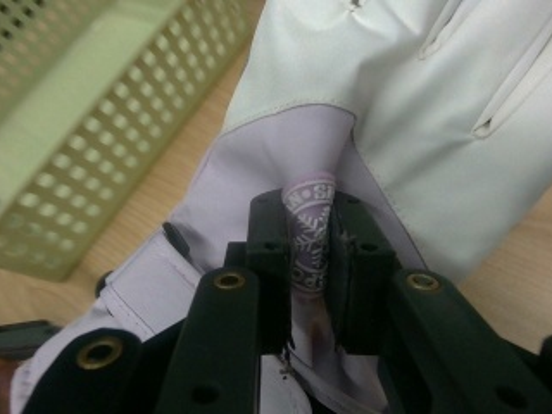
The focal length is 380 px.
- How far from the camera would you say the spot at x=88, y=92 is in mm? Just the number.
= 354
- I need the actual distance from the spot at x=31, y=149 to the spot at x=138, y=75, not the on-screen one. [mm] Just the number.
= 167
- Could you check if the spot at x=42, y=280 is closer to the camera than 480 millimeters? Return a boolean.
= true
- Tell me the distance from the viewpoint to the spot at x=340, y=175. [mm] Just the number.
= 118
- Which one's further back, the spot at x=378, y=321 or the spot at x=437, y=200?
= spot at x=437, y=200
